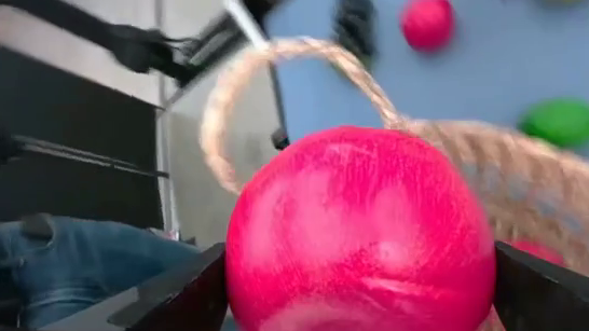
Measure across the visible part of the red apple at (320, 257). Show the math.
Physical size ~ 6.9 cm
Opposite edges: (227, 257), (493, 257)
Apparent size = 493 - 227 = 266 px
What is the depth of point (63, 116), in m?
1.946
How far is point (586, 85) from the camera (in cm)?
35.9
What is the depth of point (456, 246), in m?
0.080
